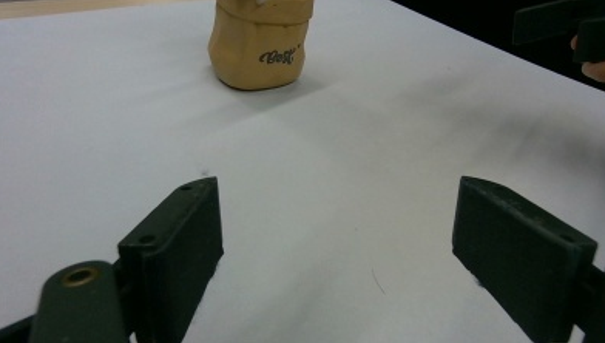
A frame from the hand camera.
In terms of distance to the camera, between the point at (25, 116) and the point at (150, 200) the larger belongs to the point at (25, 116).
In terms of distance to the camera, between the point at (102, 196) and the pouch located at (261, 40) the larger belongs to the pouch located at (261, 40).
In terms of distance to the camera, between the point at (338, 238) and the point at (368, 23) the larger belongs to the point at (368, 23).
